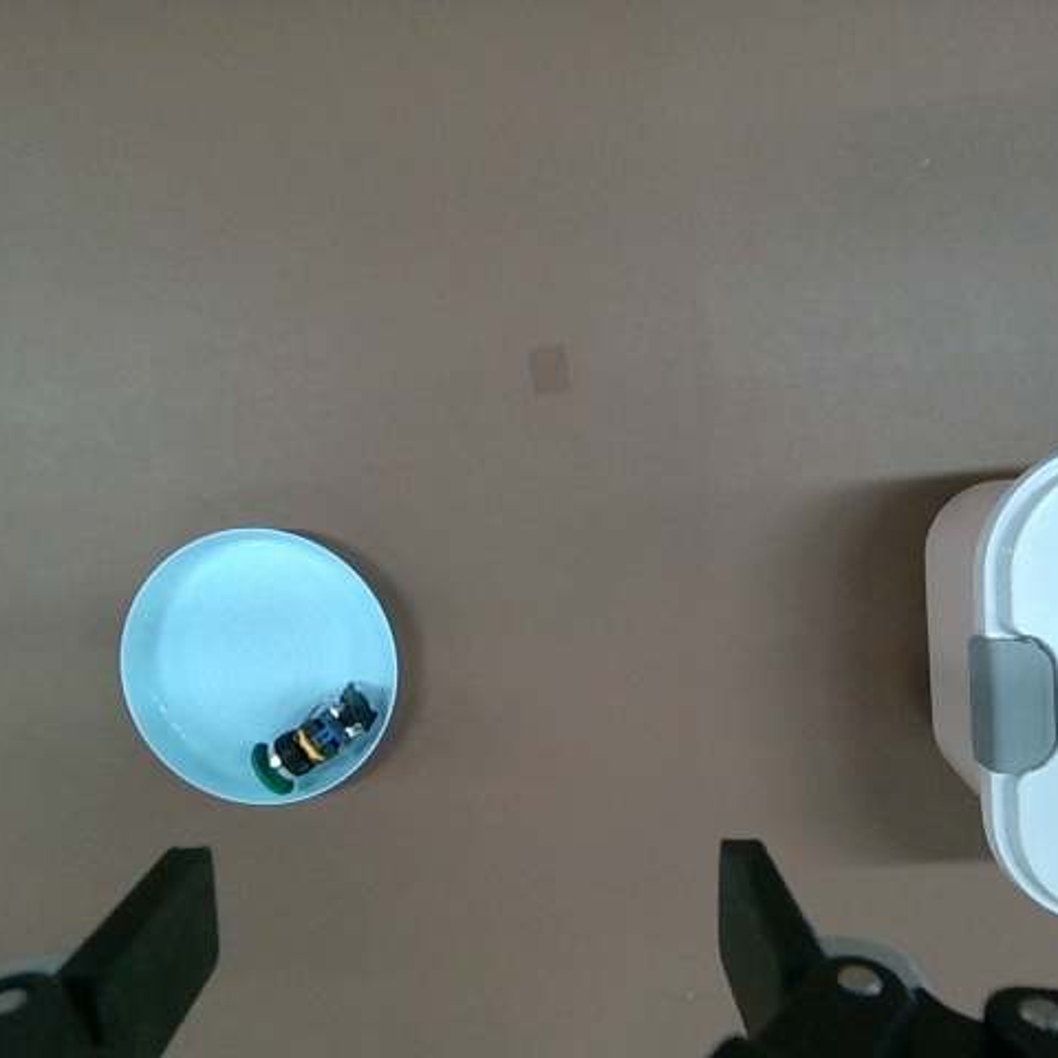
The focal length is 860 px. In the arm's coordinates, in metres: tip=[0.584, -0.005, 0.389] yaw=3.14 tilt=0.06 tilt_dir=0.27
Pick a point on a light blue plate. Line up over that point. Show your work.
Light blue plate: at (252, 627)
Going straight down, the gripper lands at: (547, 570)
Gap right in the picture ≈ -0.199 m
Gap up in the picture ≈ -0.036 m
Picture right, in the arm's axes = (cos(yaw), sin(yaw)) = (cos(3.14), sin(3.14)) = (-1.000, 0.002)
Picture up, in the arm's axes = (-sin(yaw), cos(yaw)) = (-0.002, -1.000)
Move = gap right × picture right + gap up × picture up = -0.199 × (-1.000, 0.002) + (-0.036) × (-0.002, -1.000) = (0.199, 0.036) m
Goal = tip + move = (0.584, -0.005) + (0.199, 0.036) = (0.783, 0.031) m
Distance to move = √(0.199² + 0.036²) = 0.202 m
Lined up before moving (within 0.02 m)? 0.202 ≥ 0.02, so no
